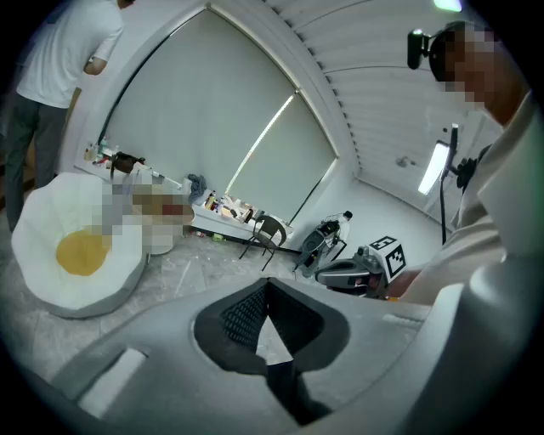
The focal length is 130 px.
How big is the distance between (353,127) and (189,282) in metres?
3.140

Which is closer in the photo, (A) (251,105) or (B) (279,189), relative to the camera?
(A) (251,105)

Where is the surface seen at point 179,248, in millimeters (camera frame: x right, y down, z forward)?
(-955, 332, 1126)

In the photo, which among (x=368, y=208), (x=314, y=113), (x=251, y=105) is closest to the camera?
(x=251, y=105)

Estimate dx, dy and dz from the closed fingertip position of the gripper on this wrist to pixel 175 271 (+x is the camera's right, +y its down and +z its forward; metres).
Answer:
(-0.842, 0.421, 0.783)

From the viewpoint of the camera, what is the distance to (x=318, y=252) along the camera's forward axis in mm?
2694

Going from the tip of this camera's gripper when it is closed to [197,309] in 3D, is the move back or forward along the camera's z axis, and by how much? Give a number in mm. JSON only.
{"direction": "back", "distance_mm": 54}

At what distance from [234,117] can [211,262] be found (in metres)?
1.661

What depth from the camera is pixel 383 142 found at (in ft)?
5.045

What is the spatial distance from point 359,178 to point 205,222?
358.6 centimetres

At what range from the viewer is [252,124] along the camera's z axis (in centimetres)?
137.0

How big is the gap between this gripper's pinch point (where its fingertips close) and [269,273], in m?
1.837

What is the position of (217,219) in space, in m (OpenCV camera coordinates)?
(-0.713, 0.043, 1.564)

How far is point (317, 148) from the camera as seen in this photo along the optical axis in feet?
6.619

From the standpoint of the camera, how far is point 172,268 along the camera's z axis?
0.895 meters

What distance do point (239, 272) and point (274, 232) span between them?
808 mm

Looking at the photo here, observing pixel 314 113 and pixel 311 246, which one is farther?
pixel 311 246

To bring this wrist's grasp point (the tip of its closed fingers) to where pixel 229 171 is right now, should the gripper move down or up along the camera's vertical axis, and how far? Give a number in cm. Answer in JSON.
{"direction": "up", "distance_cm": 62.8}

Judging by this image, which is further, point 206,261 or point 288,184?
point 288,184

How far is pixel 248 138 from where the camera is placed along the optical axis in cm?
144.5

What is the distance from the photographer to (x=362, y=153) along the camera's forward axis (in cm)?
222.6

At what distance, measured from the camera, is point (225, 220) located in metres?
1.641

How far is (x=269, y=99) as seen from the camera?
128.8 centimetres

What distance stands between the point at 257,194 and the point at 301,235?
5.120 ft

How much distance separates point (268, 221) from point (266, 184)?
56.0 centimetres

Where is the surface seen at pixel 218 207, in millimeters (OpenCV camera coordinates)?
(-686, -107, 1528)

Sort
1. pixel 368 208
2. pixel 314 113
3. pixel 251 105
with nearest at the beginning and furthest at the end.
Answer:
pixel 251 105, pixel 314 113, pixel 368 208
